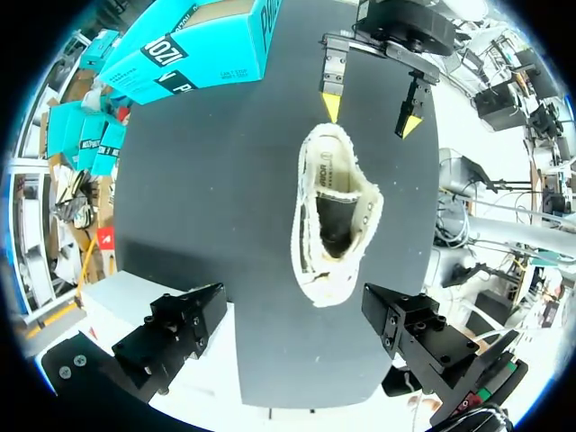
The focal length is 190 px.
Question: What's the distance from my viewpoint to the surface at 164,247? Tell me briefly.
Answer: 0.293m from the camera.

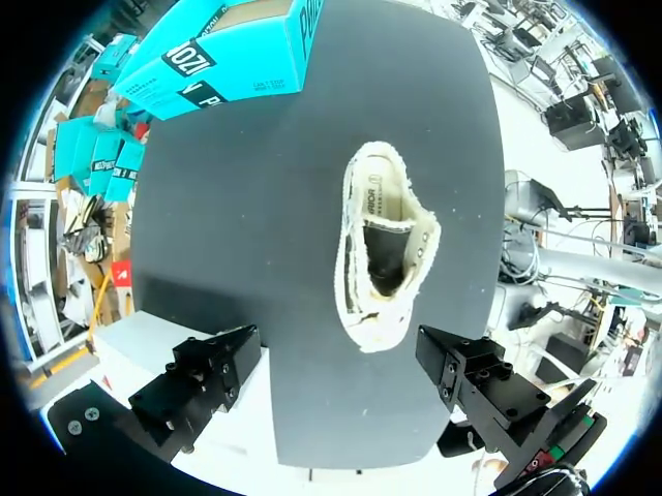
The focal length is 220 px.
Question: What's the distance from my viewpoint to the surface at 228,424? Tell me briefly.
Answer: 0.316m from the camera.

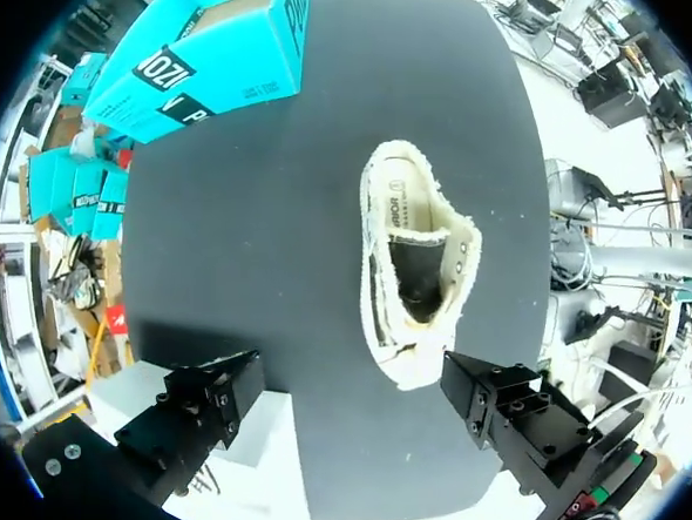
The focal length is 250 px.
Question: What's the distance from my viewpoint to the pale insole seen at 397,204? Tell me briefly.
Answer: 0.256m from the camera.

